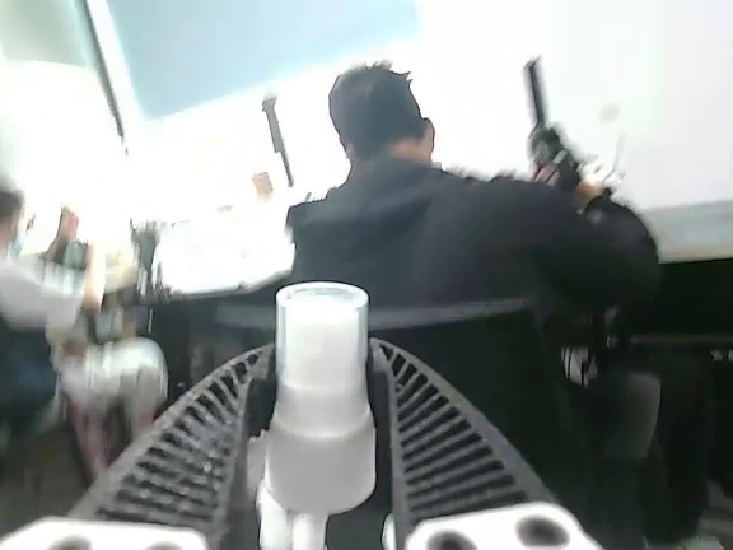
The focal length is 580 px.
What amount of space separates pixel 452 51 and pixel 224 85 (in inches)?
40.76

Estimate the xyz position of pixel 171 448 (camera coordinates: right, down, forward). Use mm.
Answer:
(-32, 28, 95)

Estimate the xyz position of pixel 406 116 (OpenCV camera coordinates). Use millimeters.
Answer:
(64, -252, 917)

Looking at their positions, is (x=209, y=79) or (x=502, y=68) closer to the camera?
(x=502, y=68)

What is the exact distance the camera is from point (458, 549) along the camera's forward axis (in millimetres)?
78

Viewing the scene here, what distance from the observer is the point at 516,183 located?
0.70 m

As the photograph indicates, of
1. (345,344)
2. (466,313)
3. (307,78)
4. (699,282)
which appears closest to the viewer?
(345,344)

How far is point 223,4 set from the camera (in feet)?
7.52

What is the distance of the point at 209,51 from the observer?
2.40 m

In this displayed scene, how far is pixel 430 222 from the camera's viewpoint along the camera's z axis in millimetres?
718

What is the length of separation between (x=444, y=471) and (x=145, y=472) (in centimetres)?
4.7

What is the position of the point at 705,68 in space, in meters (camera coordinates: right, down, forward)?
(0.883, -0.539, 1.523)

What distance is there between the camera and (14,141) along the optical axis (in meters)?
2.60

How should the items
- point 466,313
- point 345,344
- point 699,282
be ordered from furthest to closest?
point 699,282, point 466,313, point 345,344

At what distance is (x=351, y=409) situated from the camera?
0.13 m

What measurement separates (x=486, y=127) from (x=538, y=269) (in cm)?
126.1

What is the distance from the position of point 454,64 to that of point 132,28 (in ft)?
5.11

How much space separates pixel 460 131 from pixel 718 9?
0.76 m

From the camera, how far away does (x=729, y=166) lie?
1.56 meters

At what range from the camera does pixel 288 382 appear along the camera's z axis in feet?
0.42

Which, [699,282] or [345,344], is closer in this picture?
[345,344]

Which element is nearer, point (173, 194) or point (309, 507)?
point (309, 507)

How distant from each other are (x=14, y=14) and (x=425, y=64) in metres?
1.93
